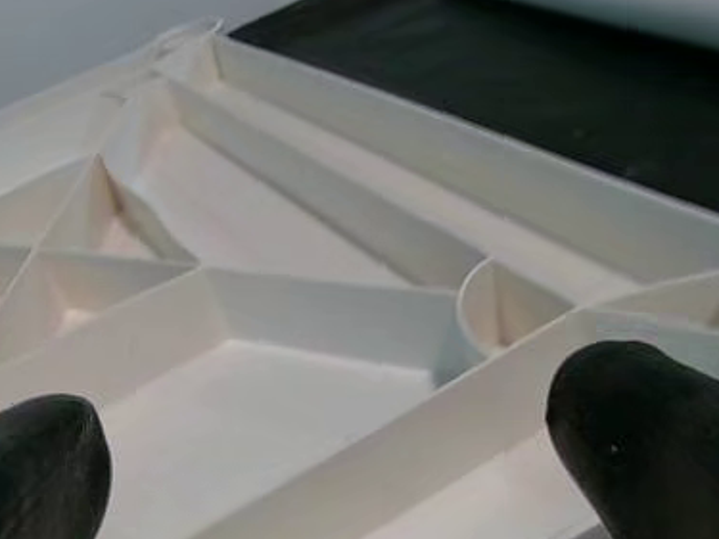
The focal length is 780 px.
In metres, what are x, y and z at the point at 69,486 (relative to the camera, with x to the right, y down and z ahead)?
(-0.033, 0.025, 0.085)

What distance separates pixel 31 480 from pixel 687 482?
0.214 feet

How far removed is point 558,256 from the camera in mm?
247

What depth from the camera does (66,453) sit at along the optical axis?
0.09m

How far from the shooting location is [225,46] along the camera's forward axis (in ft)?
1.58

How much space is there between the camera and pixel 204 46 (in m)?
0.51

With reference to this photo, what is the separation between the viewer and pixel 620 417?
9.3cm

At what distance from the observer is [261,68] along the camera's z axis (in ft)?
1.43

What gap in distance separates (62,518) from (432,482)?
4.49 inches

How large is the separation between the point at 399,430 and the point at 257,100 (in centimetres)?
29.8

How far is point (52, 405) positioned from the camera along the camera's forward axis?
91mm

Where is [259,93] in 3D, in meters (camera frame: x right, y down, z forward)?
(-0.056, -0.097, 0.437)

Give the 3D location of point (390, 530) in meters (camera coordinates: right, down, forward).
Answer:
(0.007, 0.061, 0.179)

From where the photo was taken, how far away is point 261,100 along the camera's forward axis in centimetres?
43.6

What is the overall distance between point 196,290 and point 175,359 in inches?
0.96

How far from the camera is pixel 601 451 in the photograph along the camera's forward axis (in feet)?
0.32
